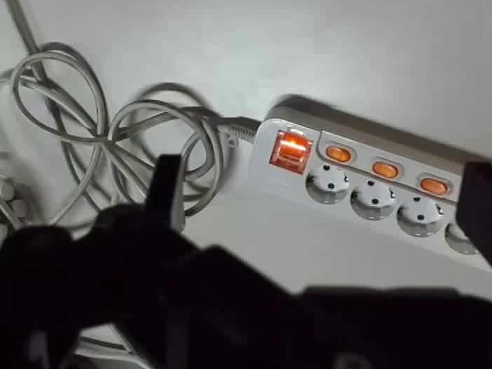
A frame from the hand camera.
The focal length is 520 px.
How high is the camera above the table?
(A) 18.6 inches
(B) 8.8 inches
(A) 18.6 inches

